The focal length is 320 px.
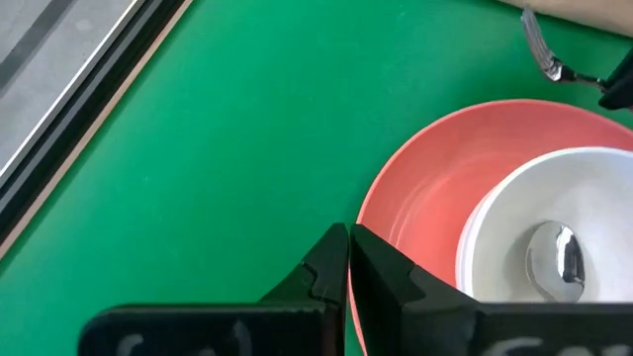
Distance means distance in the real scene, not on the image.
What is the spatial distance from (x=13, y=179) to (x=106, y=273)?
0.12 meters

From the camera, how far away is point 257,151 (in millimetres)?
283

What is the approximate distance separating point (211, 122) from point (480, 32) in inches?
10.23

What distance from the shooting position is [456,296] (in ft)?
0.20

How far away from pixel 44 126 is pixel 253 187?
0.633ft

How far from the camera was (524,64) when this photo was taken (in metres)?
0.28

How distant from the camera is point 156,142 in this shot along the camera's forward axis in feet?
0.94

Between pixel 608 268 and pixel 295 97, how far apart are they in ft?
0.92

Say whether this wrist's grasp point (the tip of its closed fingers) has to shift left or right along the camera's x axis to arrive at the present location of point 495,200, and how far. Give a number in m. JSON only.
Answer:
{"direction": "right", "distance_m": 0.097}

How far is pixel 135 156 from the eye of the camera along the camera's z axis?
0.930ft

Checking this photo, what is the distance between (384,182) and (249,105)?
14.0cm

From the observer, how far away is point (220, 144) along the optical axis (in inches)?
11.20

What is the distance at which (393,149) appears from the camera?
0.928 feet

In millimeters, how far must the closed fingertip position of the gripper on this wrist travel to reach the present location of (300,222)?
164

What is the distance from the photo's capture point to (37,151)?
28.1 centimetres

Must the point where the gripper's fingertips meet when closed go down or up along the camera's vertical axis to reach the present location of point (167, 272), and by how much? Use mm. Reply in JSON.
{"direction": "down", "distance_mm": 57}

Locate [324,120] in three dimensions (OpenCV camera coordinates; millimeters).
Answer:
(5, -55, 289)

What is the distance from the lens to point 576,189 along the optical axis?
22.2 cm

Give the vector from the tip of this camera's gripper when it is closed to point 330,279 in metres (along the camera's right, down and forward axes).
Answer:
(-0.008, 0.001, -0.043)

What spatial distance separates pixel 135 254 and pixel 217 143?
116 millimetres

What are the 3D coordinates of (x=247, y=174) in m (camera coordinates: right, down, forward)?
(-0.062, -0.006, 0.279)

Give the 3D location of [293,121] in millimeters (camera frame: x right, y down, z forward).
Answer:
(-23, -54, 288)
